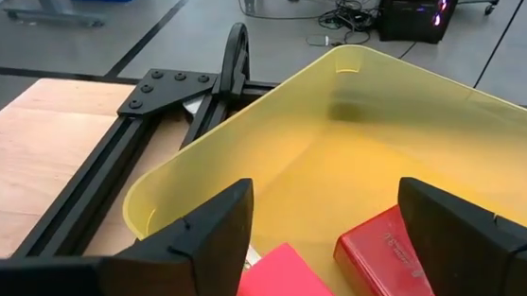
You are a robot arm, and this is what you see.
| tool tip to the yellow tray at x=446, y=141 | 6 inches |
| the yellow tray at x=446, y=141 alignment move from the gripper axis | right: 4 inches, then down: 1 inch |
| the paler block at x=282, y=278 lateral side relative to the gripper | left |
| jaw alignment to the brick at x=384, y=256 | right: 1 inch, then down: 2 inches |
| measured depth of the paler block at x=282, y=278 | 6 inches |
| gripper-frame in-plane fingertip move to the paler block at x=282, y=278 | left: 1 inch / down: 2 inches |
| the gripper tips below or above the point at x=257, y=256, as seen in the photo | above |
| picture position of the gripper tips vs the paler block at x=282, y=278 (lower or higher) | higher |
